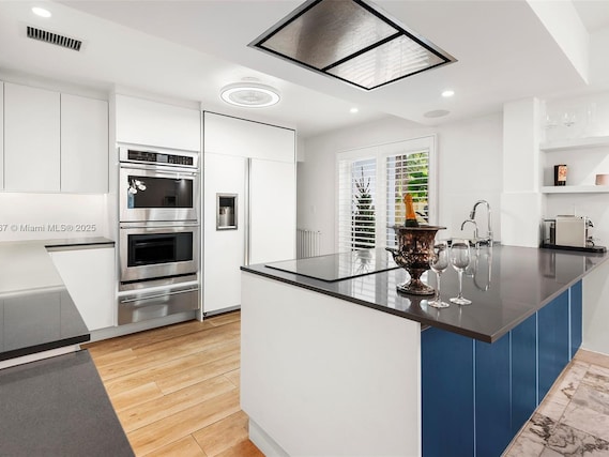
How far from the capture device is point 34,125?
297 centimetres

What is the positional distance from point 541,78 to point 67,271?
13.2 feet

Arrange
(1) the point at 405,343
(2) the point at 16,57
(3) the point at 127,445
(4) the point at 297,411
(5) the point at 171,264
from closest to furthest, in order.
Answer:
(3) the point at 127,445
(1) the point at 405,343
(4) the point at 297,411
(2) the point at 16,57
(5) the point at 171,264

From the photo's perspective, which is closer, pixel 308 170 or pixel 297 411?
pixel 297 411

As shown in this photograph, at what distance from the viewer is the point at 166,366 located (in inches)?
105

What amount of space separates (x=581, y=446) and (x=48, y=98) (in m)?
4.57

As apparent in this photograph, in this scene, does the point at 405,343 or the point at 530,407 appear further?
the point at 530,407

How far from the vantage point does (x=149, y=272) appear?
3346 mm

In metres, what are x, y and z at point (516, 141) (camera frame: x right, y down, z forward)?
(1.82, -0.74, 2.95)

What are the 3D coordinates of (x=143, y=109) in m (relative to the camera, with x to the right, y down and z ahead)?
(-1.54, -1.14, 3.26)

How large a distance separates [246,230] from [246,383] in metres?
2.33

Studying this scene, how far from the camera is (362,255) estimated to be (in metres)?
2.41

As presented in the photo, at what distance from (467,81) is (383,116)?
1742 millimetres

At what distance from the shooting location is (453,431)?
1.24 metres

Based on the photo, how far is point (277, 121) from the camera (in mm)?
4286

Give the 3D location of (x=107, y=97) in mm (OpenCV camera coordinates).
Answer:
(-1942, -1287, 3344)

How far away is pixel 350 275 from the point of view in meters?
1.66

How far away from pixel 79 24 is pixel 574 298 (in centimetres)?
393

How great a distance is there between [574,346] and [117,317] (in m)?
3.88

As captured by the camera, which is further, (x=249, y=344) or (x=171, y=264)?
(x=171, y=264)

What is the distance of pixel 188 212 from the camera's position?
3553 mm

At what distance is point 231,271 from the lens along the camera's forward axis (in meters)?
3.90

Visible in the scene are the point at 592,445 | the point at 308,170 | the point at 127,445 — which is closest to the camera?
the point at 127,445
